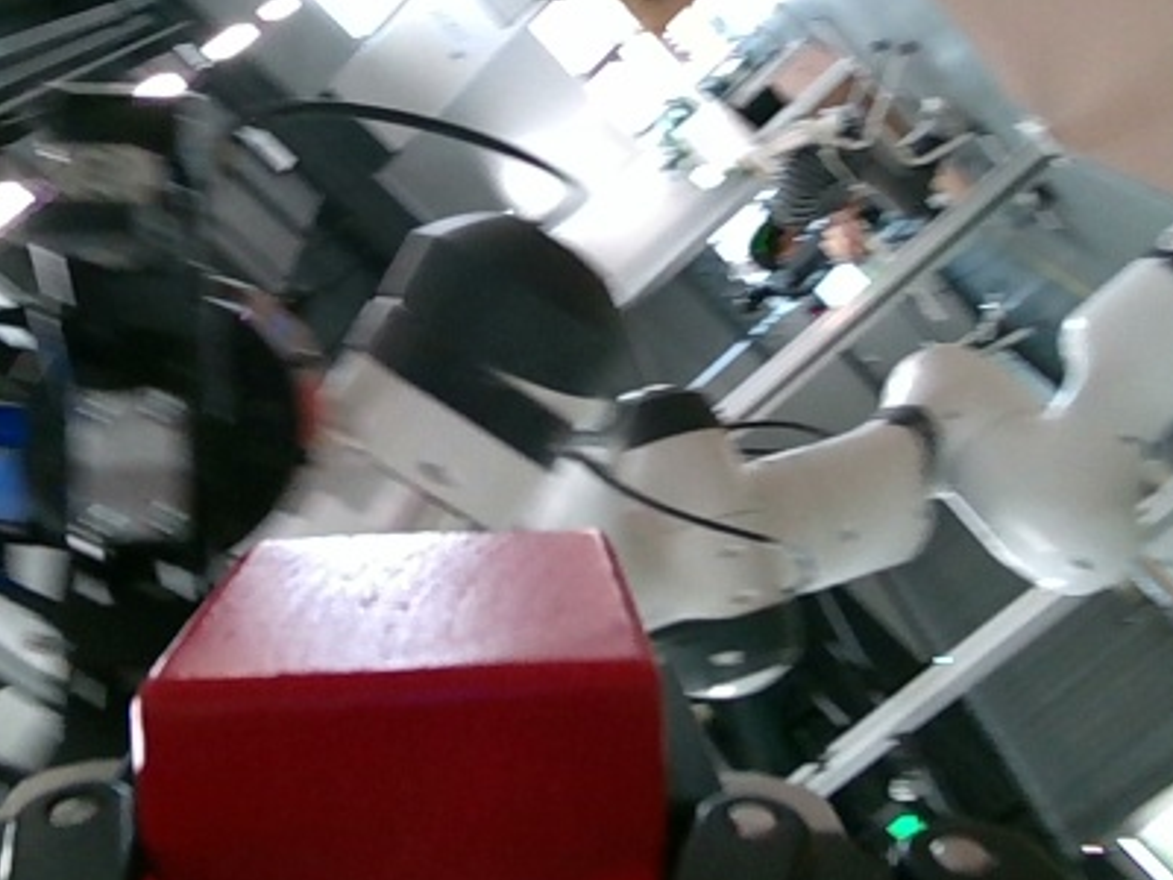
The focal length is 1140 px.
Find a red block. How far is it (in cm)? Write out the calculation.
Location: (400, 734)
Edge pixels: (136, 765), (664, 765)
Apparent span = 664 - 136 = 528 px
Actual span ≈ 5.4 cm
Depth = focal length * actual span / apparent span = 1140 * 5.4 / 528 = 11.7 cm
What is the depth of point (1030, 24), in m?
1.219
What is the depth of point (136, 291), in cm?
25.1
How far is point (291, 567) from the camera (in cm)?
15.2
